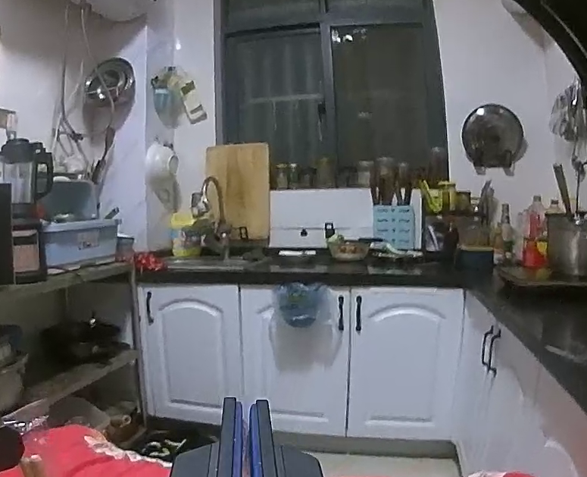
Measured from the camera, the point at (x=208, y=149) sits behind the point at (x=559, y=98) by 0.5 meters.
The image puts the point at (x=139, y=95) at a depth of 2.1 meters.
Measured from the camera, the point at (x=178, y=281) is 1.8 meters away.
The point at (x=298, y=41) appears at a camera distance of 2.4 meters.
